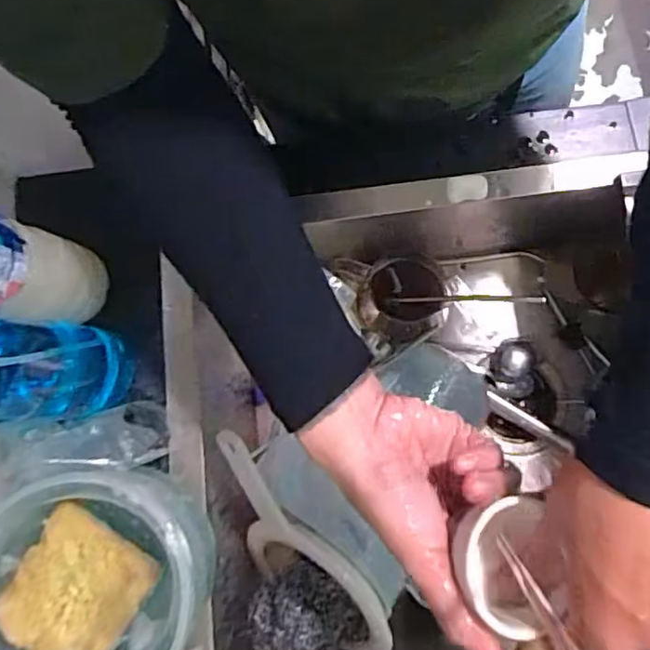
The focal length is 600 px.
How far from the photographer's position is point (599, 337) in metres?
0.632

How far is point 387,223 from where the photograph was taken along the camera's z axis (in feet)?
1.960

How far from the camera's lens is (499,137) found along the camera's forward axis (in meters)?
0.483

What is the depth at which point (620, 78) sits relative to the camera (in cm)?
134.9

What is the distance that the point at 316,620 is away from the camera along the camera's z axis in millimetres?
510

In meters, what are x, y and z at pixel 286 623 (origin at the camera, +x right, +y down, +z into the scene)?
(-0.021, 0.212, 0.505)

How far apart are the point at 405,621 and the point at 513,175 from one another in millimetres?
373

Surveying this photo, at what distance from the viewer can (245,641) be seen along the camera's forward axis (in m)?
0.557

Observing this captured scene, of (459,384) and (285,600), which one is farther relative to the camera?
(459,384)

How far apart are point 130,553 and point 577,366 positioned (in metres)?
0.460

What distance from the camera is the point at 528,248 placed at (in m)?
0.664

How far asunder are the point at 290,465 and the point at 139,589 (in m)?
0.126

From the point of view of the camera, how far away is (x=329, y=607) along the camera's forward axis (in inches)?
20.49

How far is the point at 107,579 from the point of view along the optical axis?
16.58 inches

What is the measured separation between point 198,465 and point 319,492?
0.092 m

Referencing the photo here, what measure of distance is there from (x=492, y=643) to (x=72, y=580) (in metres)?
0.253

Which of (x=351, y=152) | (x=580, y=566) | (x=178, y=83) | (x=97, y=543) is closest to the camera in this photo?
(x=580, y=566)

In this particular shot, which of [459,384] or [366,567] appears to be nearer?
[366,567]

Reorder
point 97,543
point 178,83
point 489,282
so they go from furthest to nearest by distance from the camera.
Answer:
point 489,282, point 97,543, point 178,83

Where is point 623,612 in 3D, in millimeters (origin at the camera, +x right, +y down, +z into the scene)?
(137, 125, 284)

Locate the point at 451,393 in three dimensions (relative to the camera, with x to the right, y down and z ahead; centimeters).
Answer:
(12.1, 5.7, 56.2)

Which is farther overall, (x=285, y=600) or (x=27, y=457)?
(x=285, y=600)

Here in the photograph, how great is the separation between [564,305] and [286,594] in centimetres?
39.1
